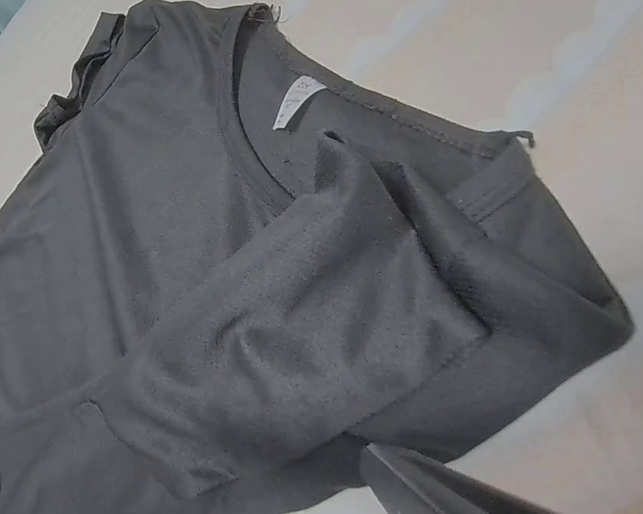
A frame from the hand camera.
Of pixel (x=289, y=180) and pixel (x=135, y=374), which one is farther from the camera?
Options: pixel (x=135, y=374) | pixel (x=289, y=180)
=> pixel (x=289, y=180)
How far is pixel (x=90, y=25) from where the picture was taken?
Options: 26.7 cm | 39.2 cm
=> 39.2 cm
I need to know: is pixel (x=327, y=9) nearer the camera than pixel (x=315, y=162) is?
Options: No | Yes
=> No
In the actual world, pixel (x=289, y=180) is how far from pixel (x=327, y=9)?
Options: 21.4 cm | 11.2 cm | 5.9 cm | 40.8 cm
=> 11.2 cm
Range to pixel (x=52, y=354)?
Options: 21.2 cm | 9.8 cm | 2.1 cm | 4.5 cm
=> 21.2 cm
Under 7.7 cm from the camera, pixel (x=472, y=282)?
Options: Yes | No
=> No
